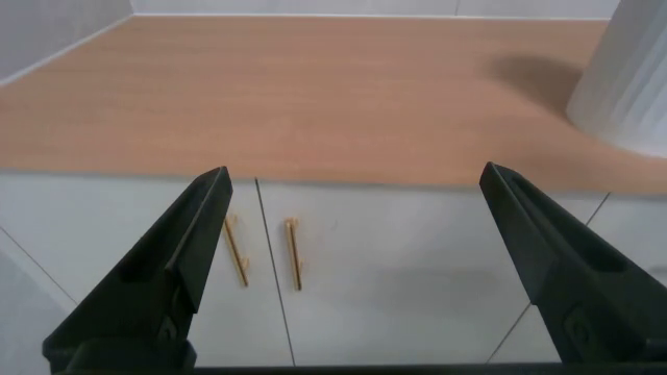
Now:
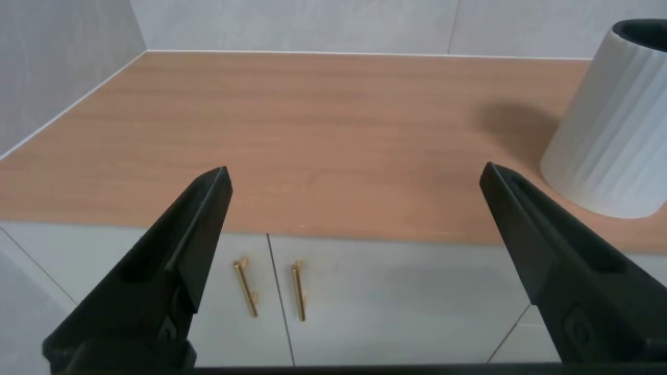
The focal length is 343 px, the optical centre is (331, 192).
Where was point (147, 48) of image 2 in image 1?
[134, 11]
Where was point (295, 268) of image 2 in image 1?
[290, 227]
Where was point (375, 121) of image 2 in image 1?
[379, 72]
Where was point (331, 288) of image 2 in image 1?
[331, 251]
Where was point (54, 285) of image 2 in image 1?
[27, 255]
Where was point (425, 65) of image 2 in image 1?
[432, 25]
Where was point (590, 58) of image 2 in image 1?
[608, 18]
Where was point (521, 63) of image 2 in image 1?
[535, 22]
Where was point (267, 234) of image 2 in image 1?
[256, 180]
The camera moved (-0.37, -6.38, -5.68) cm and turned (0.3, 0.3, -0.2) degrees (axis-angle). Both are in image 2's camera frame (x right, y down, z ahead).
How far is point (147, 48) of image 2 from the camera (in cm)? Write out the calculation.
Same point in image 1: (134, 11)
Lens distortion: small
Corrected for the turn = (134, 11) rotated by (-0.3, -0.3, 0.2) degrees = (133, 12)
Disparity in y = 12 - 48 = -36 px
Pixels from centre = 12 - 192 = -180 px
Depth = (focal length * move down - pixels from centre * move ahead) / disparity = (343 * (-6.38) - (-180) * (-5.68)) / (-36) = (-2188.34 - 1022.4) / (-36) = -3210.74 / (-36) = 89.2 cm
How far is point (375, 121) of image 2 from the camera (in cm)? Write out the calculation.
Same point in image 1: (379, 72)
Lens distortion: small
Corrected for the turn = (379, 72) rotated by (-0.3, -0.3, 0.2) degrees = (377, 74)
Disparity in y = 74 - 121 = -47 px
Pixels from centre = 74 - 192 = -118 px
Depth = (focal length * move down - pixels from centre * move ahead) / disparity = (343 * (-6.38) - (-118) * (-5.68)) / (-47) = (-2188.34 - 670.24) / (-47) = -2858.58 / (-47) = 60.8 cm
